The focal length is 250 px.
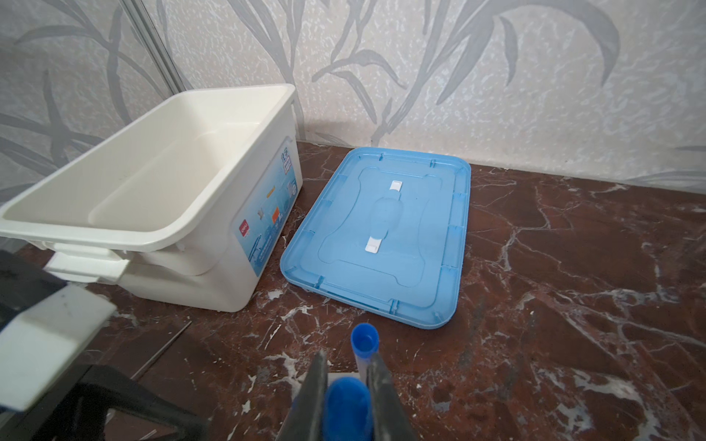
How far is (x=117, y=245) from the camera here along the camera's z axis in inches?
7.99

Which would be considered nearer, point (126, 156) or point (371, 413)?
point (371, 413)

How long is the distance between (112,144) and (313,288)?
0.338 meters

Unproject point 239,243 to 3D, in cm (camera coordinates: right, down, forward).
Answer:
(-12.6, 2.4, 30.0)

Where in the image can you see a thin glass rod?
(161, 349)

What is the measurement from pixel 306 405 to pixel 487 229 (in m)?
0.392

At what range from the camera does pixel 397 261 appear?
14.01 inches

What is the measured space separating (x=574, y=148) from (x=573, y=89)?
3.96 inches

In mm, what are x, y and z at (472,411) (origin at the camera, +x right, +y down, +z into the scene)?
(125, 172, 241)

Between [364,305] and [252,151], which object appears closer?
[252,151]

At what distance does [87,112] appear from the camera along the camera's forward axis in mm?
584

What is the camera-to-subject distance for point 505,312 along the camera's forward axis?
0.298 metres

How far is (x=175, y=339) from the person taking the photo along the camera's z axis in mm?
326

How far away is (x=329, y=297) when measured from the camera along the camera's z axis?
330 millimetres

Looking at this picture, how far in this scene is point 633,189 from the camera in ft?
1.313

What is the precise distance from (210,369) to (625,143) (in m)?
0.701

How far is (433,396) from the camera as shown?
25.2 centimetres

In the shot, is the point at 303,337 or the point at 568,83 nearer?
the point at 303,337
